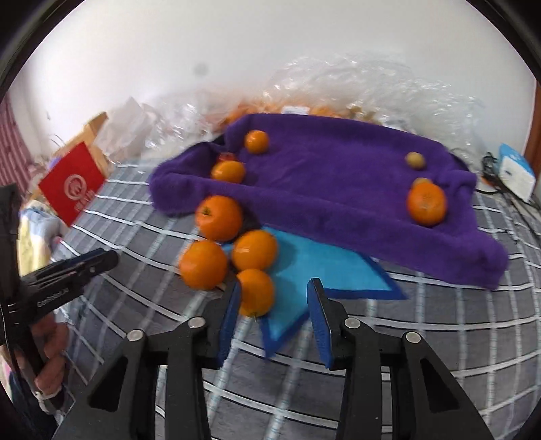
hey which is further back, the orange at 255,293 or pixel 253,66 pixel 253,66
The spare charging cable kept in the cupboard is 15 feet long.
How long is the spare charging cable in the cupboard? The spare charging cable is 15 feet long.
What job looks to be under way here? Round orange fruits seem to be getting moved between the table and a purple tray.
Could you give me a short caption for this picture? Black gripper fingers reach toward orange fruits beside a purple tray on a checked cloth.
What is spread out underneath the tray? a dark checked cloth
How far does the camera sit from the checked cloth at 440,305? [centimeters] Leave out the unit. 11.8
